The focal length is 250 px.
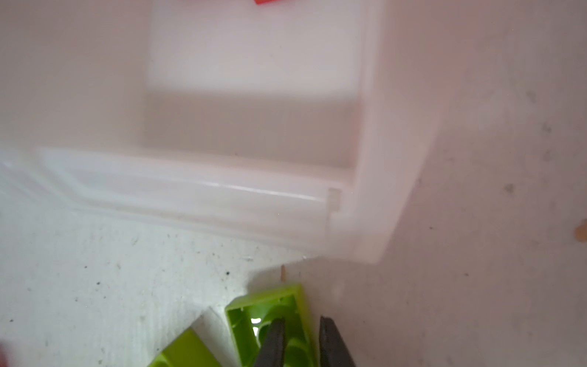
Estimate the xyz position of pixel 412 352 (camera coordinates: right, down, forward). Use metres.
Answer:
(0.047, 0.063, 0.096)

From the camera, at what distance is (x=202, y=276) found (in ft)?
0.385

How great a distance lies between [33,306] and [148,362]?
79 millimetres

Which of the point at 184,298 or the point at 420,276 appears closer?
the point at 420,276

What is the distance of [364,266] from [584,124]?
0.289 feet

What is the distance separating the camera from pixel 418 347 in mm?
95

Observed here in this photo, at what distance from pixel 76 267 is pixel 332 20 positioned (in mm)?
169

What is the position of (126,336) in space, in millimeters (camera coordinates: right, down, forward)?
(-85, 73, 128)

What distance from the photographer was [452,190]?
92mm

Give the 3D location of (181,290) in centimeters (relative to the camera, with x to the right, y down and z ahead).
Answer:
(-5.4, 4.8, 12.0)

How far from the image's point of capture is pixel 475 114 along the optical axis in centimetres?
9.0

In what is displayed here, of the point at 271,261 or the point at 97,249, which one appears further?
the point at 97,249

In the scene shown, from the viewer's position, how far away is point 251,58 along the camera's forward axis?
106 millimetres

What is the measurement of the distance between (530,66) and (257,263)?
0.410ft

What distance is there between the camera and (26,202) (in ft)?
0.465

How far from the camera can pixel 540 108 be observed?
0.086m

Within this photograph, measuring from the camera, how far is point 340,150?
0.099 m

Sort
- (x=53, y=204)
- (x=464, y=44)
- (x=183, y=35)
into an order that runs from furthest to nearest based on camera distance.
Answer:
(x=53, y=204), (x=183, y=35), (x=464, y=44)

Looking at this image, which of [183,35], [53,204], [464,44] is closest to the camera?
[464,44]

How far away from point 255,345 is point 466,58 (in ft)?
0.435

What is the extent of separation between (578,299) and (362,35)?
0.117m

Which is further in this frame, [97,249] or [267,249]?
[97,249]

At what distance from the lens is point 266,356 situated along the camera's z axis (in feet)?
0.234
